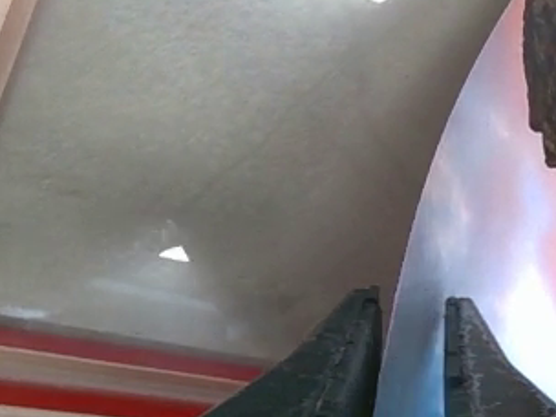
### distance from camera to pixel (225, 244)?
About 17.9 cm

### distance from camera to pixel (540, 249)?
About 18.9 cm

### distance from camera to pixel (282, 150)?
About 17.5 cm

